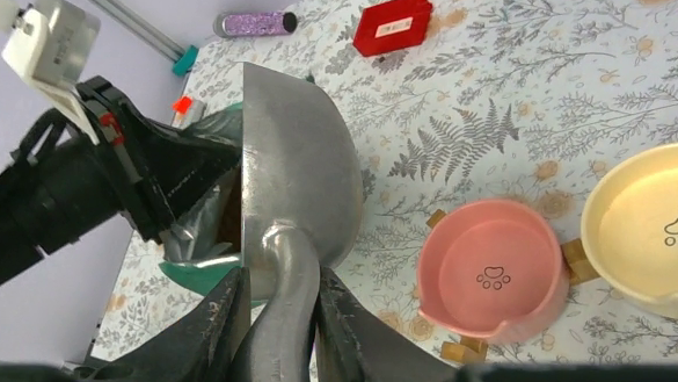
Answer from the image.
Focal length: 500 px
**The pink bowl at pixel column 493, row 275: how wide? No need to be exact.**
That'd be about 13 cm.

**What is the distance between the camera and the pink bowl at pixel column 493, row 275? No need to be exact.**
Roughly 46 cm from the viewpoint.

